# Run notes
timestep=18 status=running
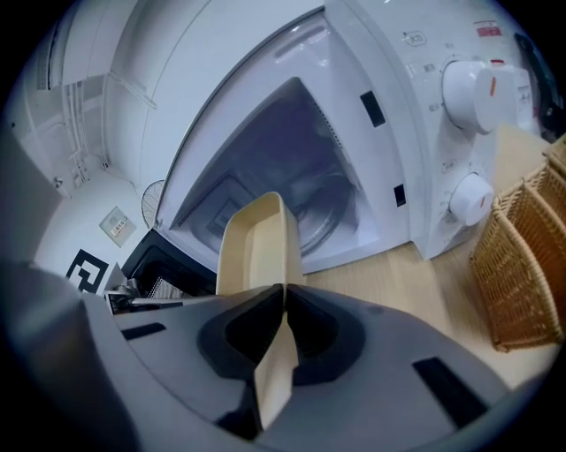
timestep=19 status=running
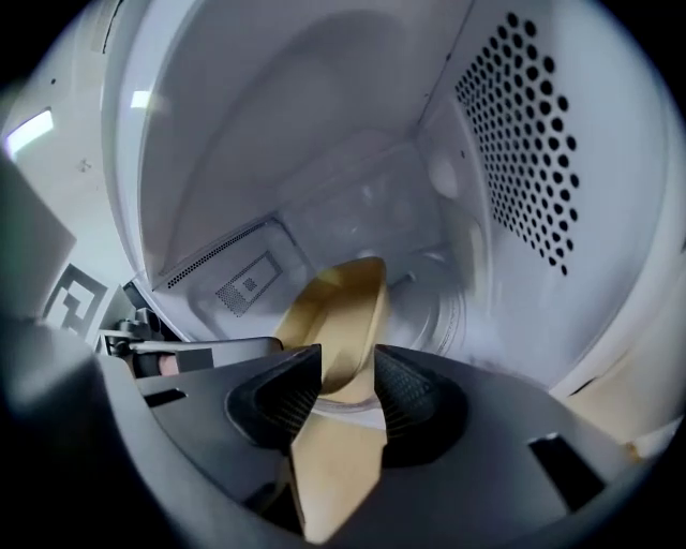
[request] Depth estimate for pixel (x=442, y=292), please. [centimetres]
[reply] 17.5 centimetres
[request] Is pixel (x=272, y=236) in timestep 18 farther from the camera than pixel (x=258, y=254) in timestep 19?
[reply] no
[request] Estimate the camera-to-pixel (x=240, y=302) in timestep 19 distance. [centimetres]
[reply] 23.6 centimetres
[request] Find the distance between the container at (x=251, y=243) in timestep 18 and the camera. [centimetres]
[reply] 20.2 centimetres
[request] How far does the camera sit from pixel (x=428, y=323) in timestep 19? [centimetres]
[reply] 15.0 centimetres
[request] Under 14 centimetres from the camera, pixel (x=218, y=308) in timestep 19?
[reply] no
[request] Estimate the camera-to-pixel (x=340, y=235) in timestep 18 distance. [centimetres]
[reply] 17.8 centimetres
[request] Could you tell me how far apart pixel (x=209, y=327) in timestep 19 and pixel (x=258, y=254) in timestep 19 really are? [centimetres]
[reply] 16.0 centimetres
